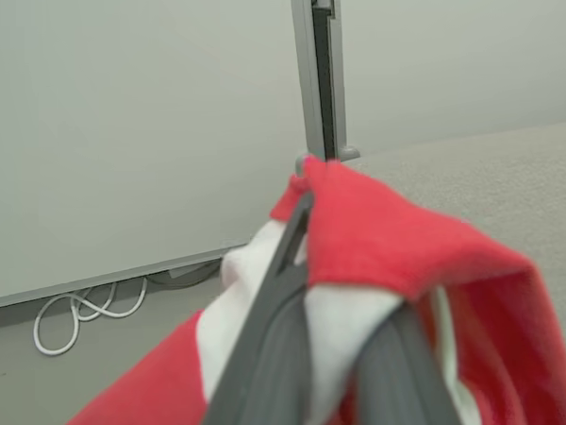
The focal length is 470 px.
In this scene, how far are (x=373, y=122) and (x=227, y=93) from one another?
0.850 feet

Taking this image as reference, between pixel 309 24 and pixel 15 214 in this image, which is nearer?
pixel 309 24

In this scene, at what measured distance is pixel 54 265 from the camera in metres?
0.849

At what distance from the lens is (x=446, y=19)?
2.367 feet

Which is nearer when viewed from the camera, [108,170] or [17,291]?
[108,170]

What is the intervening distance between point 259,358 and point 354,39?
73.3cm

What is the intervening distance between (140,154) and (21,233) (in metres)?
0.240

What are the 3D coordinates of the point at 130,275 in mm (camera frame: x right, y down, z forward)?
(-277, 113, 886)

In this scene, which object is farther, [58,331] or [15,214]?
[58,331]

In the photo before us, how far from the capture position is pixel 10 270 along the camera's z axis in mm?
840

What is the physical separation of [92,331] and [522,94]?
2.962 ft

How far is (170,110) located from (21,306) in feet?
1.712

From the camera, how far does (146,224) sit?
2.744 feet

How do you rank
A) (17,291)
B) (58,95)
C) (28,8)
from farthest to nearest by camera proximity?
(17,291), (58,95), (28,8)

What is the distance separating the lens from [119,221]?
825 mm

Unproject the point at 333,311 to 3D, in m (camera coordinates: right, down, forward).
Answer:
(0.007, 0.014, 0.068)

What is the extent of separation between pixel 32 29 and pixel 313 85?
1.340ft

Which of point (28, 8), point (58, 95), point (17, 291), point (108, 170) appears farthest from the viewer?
point (17, 291)

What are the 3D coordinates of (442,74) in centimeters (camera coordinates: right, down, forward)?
(28.1, -24.5, 77.6)

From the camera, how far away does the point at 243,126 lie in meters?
0.771

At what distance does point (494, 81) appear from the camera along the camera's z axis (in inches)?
31.35

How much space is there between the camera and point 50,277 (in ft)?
2.821

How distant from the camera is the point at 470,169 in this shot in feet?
1.497
